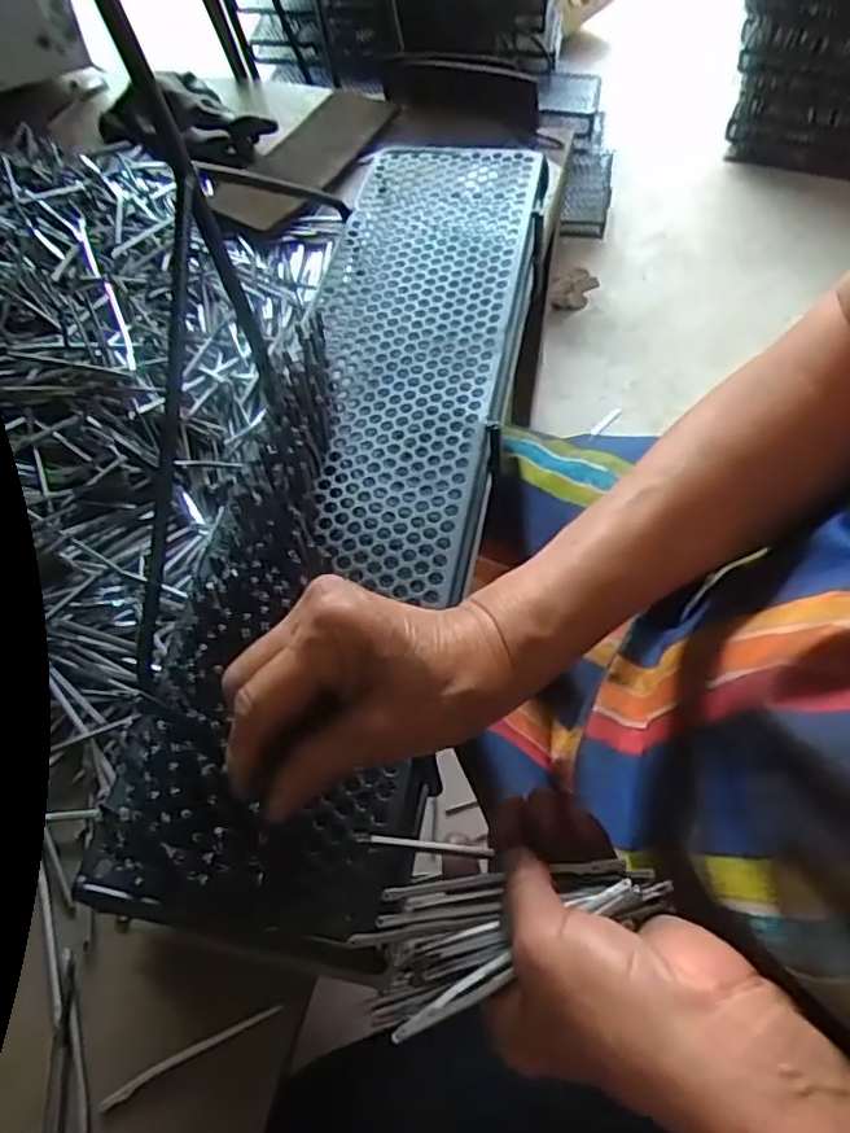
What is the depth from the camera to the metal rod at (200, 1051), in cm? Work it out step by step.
Opposite edges: (98, 1110), (277, 1005)
Actual size parallel to the image plane ≈ 10.7 cm
Size in pixels = sqrt((277 - 98)^2 + (1110 - 1005)^2) = 208 px
Focal length ≈ 750 px
Distance from the camera = focal length * actual size / size in pixels = 750 * 10.7 / 208 = 38.6 cm
